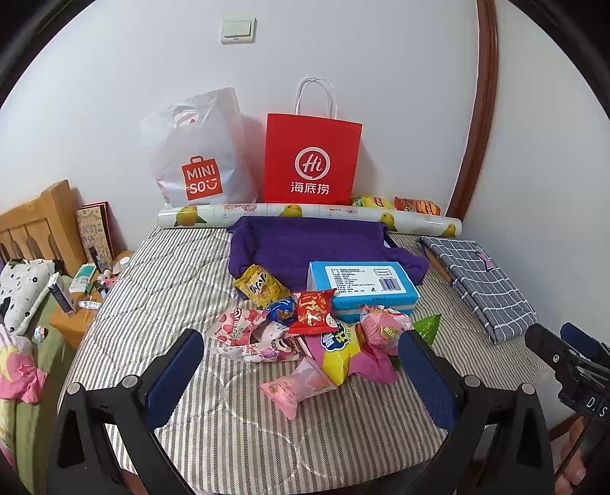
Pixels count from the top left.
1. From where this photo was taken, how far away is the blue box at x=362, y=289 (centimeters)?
Roughly 31.2 cm.
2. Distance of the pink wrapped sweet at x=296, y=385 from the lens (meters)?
Roughly 0.227 m.
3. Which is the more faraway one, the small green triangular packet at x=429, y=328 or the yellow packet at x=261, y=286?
The yellow packet.
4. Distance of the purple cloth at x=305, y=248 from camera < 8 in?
No.
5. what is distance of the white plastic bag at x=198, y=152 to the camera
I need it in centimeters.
Roughly 44.3 cm.
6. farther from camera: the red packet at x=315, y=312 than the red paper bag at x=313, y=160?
No.
